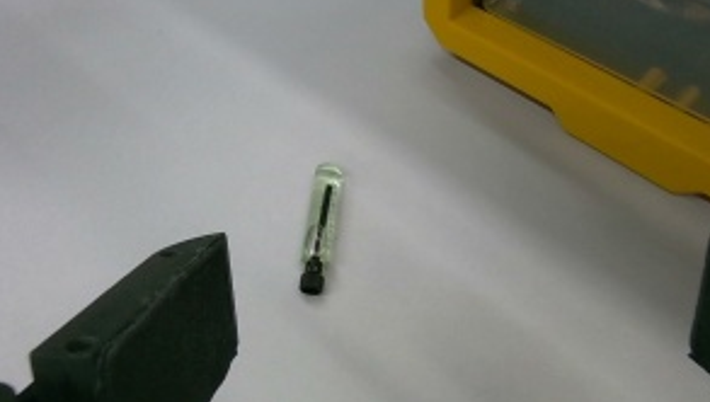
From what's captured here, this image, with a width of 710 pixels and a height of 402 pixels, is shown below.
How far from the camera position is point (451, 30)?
22.0 centimetres

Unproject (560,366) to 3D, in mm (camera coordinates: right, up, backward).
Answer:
(64, -51, -155)

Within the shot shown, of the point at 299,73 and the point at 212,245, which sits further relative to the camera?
the point at 299,73

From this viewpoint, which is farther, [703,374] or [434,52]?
[434,52]

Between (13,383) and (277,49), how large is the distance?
6.66 inches

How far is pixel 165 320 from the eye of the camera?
76 mm

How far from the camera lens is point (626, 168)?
0.638 feet

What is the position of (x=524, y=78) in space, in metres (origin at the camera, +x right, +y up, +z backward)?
(0.068, 0.049, -0.205)

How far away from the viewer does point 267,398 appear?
162 mm

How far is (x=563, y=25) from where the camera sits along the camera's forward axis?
0.636 feet

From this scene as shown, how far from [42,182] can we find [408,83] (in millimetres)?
155

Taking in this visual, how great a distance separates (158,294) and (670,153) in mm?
171

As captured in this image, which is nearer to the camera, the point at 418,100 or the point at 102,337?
the point at 102,337

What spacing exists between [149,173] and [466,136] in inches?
5.05

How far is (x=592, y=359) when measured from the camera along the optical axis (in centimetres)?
15.4

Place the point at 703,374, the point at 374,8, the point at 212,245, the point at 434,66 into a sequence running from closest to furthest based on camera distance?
1. the point at 212,245
2. the point at 703,374
3. the point at 434,66
4. the point at 374,8

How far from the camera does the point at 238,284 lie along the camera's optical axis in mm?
186

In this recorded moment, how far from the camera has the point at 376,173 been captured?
0.208 metres

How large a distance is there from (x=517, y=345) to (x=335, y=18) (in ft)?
0.606

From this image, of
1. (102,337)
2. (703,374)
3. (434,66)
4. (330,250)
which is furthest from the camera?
(434,66)

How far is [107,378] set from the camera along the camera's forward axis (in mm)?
63

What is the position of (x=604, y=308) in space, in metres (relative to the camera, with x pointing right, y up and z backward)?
(0.082, -0.035, -0.163)

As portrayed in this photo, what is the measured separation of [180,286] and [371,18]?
21.6 cm
